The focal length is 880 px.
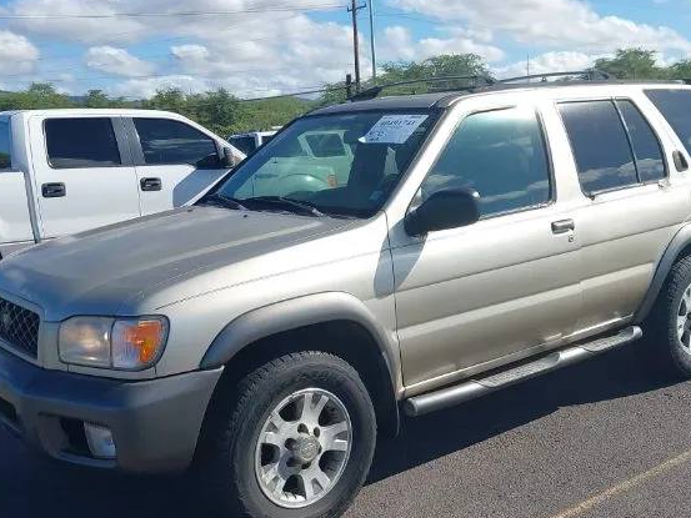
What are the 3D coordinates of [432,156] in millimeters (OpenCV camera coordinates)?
(416, -486, 4167)

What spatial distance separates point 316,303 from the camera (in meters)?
3.56

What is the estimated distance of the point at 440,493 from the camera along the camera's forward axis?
4.04m

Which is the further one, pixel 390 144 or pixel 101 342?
pixel 390 144

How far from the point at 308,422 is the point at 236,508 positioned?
0.45 meters

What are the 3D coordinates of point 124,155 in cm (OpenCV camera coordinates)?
(-218, -102, 879)

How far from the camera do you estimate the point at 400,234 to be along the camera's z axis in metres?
3.93

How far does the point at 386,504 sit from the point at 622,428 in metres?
1.54

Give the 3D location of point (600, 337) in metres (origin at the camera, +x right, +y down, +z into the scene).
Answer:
(1.47, 0.45, 5.00)

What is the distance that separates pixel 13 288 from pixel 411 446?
84.7 inches

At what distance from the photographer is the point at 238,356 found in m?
3.49

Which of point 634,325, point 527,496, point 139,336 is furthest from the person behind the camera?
point 634,325

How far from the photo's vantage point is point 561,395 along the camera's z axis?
211 inches

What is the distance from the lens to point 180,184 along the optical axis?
8.95 m

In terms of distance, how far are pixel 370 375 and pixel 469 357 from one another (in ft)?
1.82

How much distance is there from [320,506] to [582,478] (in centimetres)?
131

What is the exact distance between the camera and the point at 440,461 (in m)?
4.42

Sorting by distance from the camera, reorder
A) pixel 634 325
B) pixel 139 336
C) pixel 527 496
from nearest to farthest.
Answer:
pixel 139 336 < pixel 527 496 < pixel 634 325

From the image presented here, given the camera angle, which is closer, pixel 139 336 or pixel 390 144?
pixel 139 336

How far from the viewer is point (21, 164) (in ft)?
27.1

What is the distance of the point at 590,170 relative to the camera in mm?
4819

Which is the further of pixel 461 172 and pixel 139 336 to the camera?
pixel 461 172

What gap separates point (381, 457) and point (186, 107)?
1281 inches
